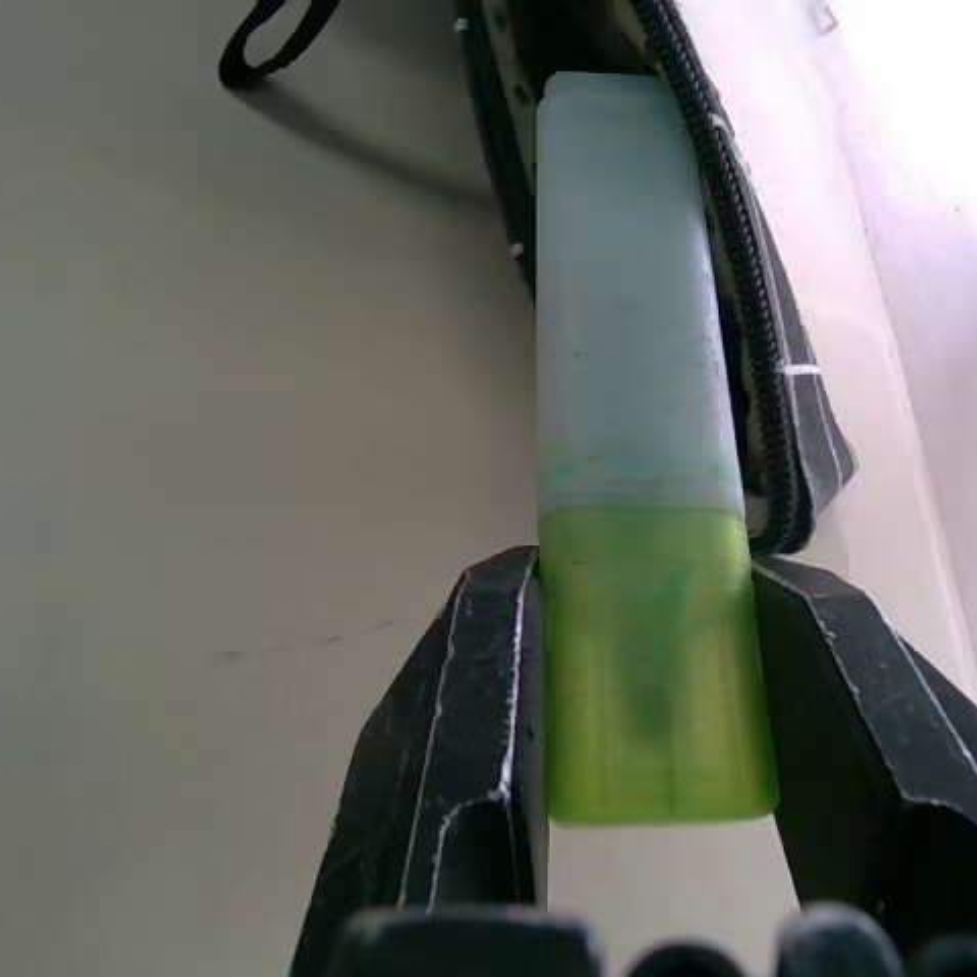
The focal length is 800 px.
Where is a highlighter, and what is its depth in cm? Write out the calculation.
Position in the image: (634, 408)
Endpoints: (541, 451), (736, 443)
Size in pixels = √((736 - 541)² + (451 - 443)²) = 195 px
True size ≈ 2.4 cm
Distance = focal length · true size / size in pixels = 800 · 2.4 / 195 = 9.8 cm
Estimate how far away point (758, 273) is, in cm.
11.0
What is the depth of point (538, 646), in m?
0.082
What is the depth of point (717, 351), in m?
0.103
